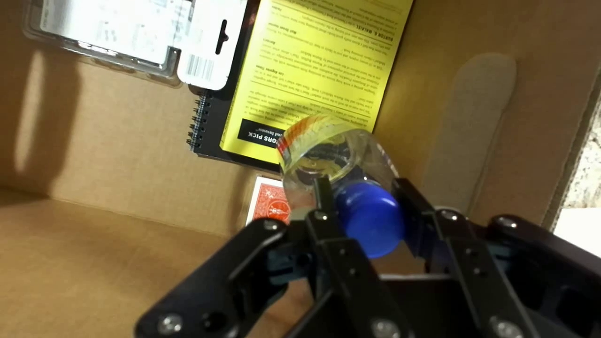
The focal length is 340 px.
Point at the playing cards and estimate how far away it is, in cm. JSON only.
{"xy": [272, 202], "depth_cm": 36.5}
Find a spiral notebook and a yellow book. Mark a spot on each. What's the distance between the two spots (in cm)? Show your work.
Spiral notebook: at (212, 126), depth ≈ 34.4 cm
Yellow book: at (319, 61), depth ≈ 32.6 cm
Difference across the image ≈ 12.1 cm
Depth difference = 34.4 - 32.6 = 1.8 cm
Total distance = sqrt(difference across the image^2 + depth difference^2) = sqrt(12.1^2 + 1.8^2) = 12.2 cm
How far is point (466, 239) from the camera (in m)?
0.104
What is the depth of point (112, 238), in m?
0.299
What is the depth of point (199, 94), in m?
0.343
